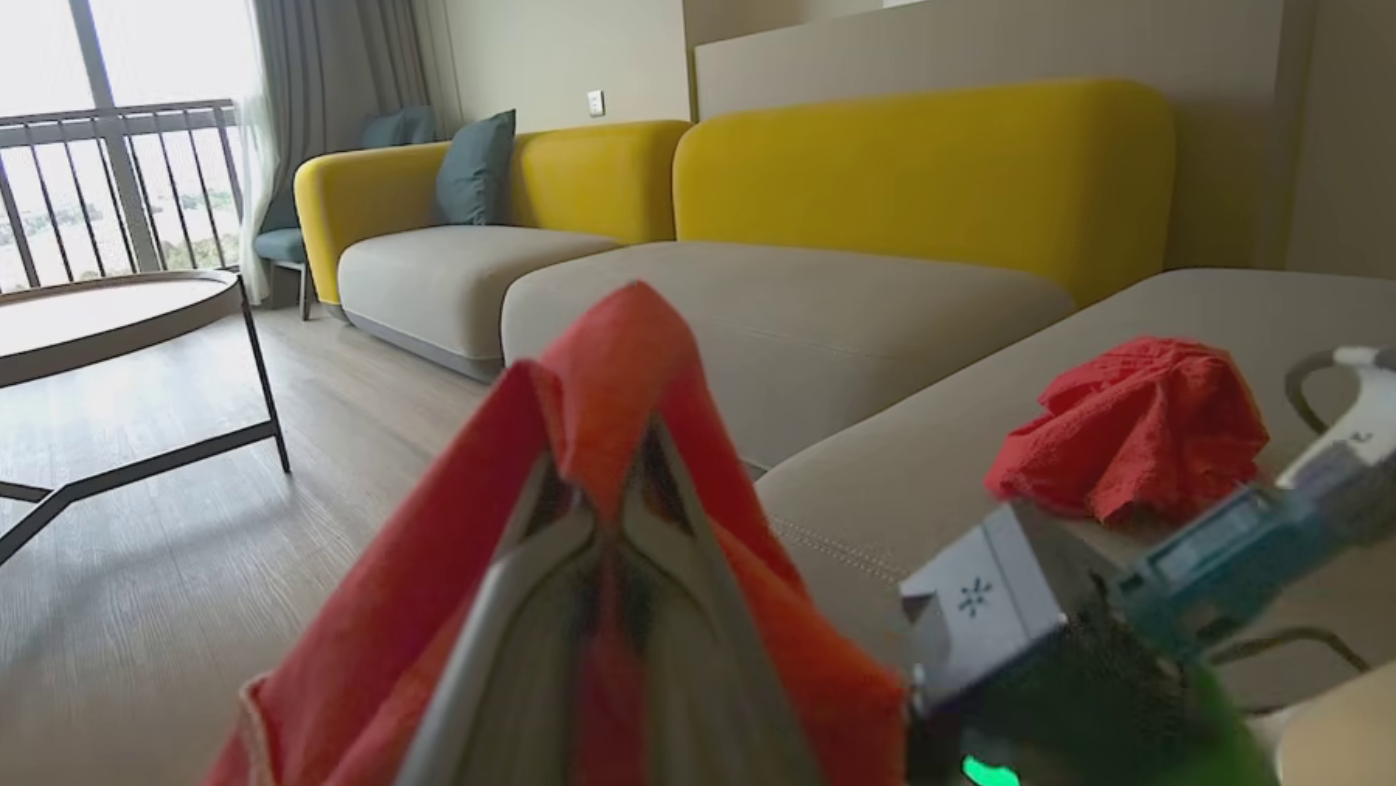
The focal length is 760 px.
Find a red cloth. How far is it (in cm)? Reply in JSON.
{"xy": [1143, 440], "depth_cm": 49.1}
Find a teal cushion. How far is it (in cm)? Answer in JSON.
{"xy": [474, 176], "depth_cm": 264.0}
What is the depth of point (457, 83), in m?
3.458
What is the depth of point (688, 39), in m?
2.351
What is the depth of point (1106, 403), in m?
0.511
